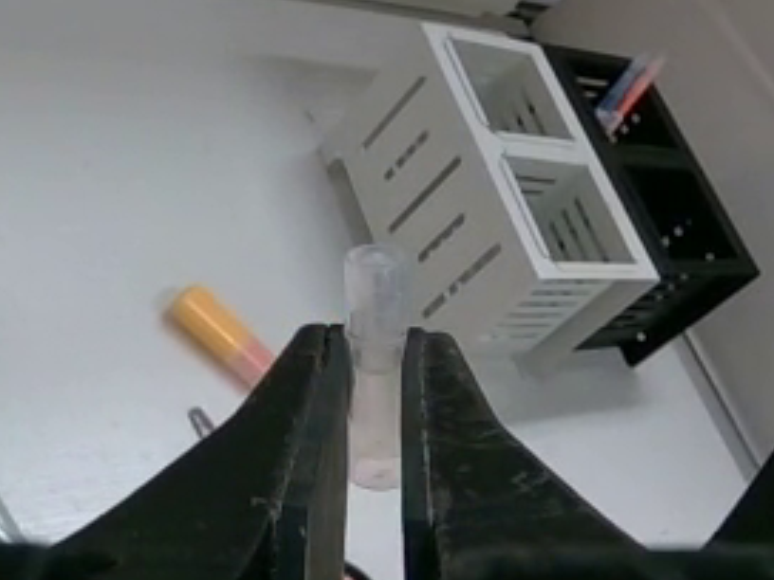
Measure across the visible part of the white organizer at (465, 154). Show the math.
Physical span ≈ 21.9 cm
Opposite edges: (407, 54), (568, 352)
Span in pixels = √((568 − 407)² + (352 − 54)²) = 339 px
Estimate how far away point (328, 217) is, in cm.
73.5
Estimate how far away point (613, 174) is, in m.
0.717
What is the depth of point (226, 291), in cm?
65.0
